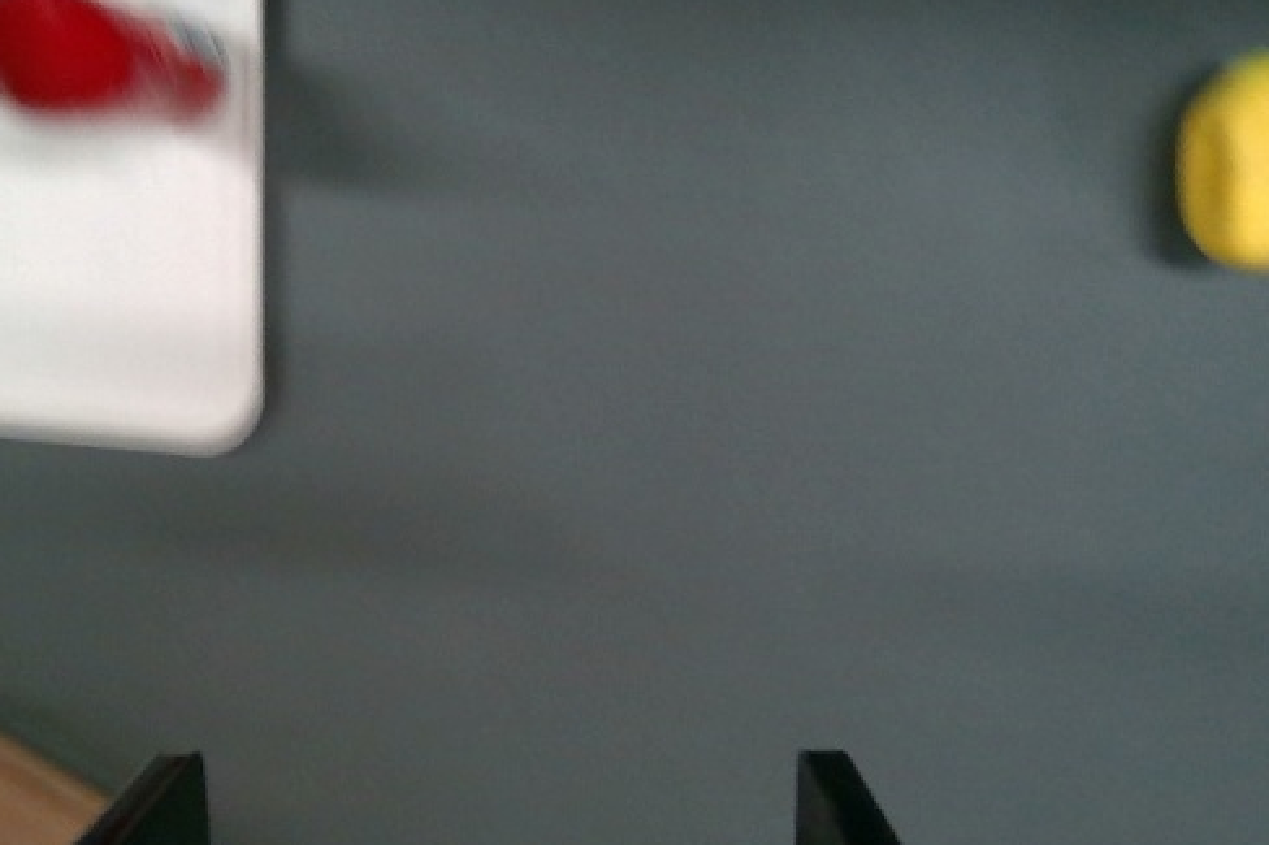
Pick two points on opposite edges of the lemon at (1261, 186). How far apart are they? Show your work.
Real span ~ 8.9 cm
Opposite edges: (1261, 53), (1261, 271)
Apparent span = 271 - 53 = 218 px
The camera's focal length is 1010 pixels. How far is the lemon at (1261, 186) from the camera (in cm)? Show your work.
Distance = focal length * real span / apparent span = 1010 * 8.9 / 218 = 41.2 cm
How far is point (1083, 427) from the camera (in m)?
0.484
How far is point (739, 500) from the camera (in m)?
0.501
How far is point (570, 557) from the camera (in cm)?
51.3
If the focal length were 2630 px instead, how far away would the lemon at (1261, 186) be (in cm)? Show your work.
Distance = focal length * real span / apparent span = 2630 * 8.9 / 218 = 107.4 cm
